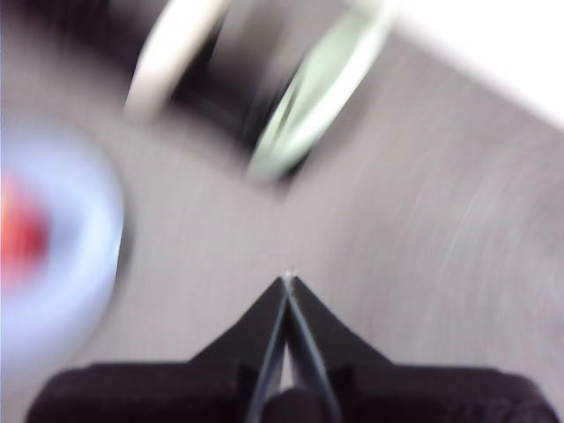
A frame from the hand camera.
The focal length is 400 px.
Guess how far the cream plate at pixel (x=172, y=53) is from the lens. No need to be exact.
14in
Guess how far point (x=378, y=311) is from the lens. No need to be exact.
19in
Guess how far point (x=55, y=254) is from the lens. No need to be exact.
16in
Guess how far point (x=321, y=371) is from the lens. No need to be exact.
3in
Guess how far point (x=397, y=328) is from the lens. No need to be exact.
19in
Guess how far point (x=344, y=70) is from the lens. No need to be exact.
14in
